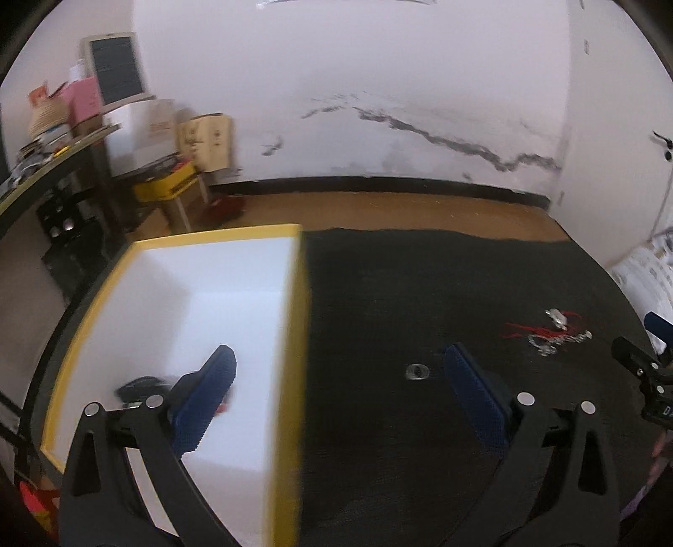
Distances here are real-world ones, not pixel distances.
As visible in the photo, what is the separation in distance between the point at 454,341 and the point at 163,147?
155.3 cm

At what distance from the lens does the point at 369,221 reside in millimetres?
1325

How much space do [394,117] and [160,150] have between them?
1.314 m

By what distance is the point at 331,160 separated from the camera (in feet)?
4.762

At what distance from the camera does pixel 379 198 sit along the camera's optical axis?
4.931 feet

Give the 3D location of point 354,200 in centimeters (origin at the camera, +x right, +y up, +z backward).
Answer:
(10.5, 42.9, -149.4)

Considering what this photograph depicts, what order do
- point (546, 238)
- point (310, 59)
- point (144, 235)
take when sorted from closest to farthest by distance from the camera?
point (144, 235), point (310, 59), point (546, 238)

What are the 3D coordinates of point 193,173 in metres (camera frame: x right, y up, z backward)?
(-0.764, 0.526, -1.147)

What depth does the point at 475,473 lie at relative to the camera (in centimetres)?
16.5

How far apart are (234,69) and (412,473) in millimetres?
1725

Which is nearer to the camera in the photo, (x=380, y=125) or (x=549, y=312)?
(x=549, y=312)

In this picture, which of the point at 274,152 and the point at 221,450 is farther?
the point at 274,152

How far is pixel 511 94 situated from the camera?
1.014 m

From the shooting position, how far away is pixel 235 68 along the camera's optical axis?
104.3 cm

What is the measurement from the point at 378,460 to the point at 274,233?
259mm

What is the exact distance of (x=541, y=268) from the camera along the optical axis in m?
0.374

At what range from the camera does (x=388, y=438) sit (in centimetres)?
20.7
